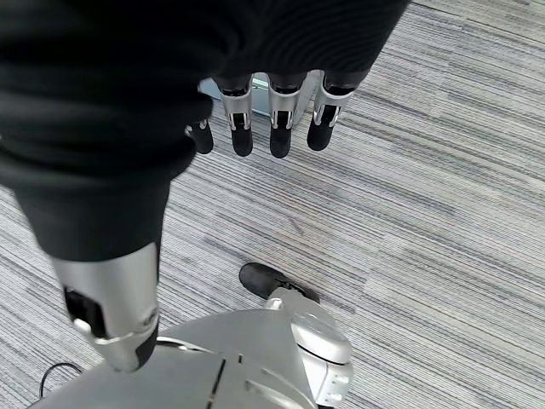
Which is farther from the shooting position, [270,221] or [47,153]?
[270,221]

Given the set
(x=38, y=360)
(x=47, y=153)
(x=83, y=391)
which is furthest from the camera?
(x=38, y=360)

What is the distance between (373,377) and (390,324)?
0.369 feet

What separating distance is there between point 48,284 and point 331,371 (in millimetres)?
720

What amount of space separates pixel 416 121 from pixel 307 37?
0.708 metres

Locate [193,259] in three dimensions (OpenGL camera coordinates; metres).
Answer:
(-0.154, -0.098, -0.635)

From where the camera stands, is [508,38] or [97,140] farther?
[508,38]

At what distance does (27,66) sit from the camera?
0.040 meters

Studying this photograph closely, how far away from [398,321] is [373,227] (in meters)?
0.203

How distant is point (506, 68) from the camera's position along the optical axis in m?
0.667

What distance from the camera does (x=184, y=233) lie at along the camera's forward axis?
650 millimetres

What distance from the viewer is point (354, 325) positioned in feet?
1.905

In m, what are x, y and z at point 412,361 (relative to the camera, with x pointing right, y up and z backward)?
(0.315, -0.296, -0.560)

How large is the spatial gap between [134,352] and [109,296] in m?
0.025

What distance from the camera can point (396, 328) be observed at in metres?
0.573

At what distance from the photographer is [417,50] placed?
69.9 cm

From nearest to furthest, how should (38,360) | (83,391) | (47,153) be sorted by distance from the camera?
(47,153) → (83,391) → (38,360)

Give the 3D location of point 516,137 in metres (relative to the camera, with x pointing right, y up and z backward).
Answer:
(0.596, 0.186, -0.626)

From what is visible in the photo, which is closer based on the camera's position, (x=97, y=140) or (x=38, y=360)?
(x=97, y=140)

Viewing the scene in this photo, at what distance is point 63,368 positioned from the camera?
0.637 meters

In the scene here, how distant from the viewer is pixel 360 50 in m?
0.084

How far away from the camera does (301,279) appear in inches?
23.89

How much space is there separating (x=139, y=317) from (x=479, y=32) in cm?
100.2
